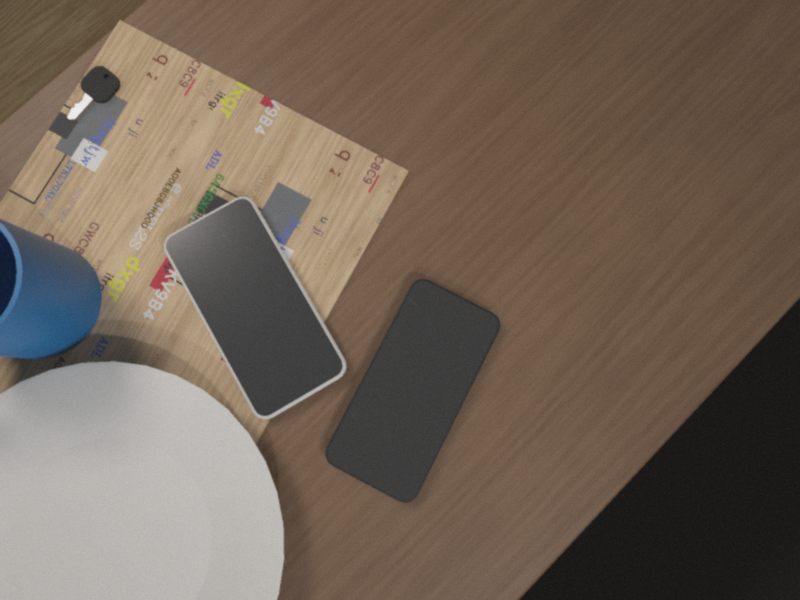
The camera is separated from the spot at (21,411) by 42.0 cm.
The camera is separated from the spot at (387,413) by 43.3 cm.
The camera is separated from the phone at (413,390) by 43.6 cm.
